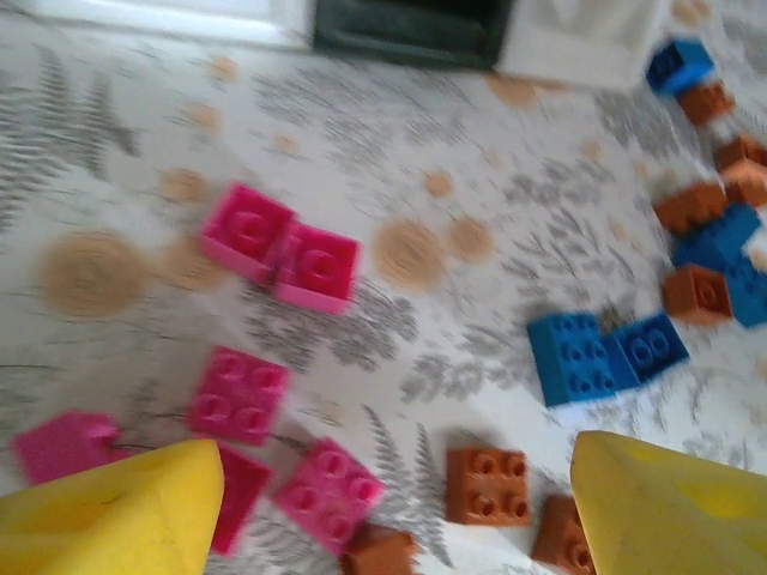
Operator: Rotate this image 180 degrees: would the pink brick near (331, 494) then appear lower than the blue lego brick near (571, 356)? Answer in JSON.
Robot: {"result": "no"}
Operator: Horizontally speaking, is the blue lego brick near (571, 356) between the pink brick near (331, 494) and the right edge of the image? Answer in JSON.
Robot: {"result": "yes"}
Operator: In the camera image, which way does the gripper travel when it goes straight from the blue lego brick near (571, 356) over to the pink brick near (331, 494): left or right? Answer in JSON.
Robot: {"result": "left"}
Operator: Scanning the photo from top to bottom, which of the pink brick near (331, 494) or the blue lego brick near (571, 356) would you reach last? Answer in JSON.
Robot: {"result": "the pink brick"}
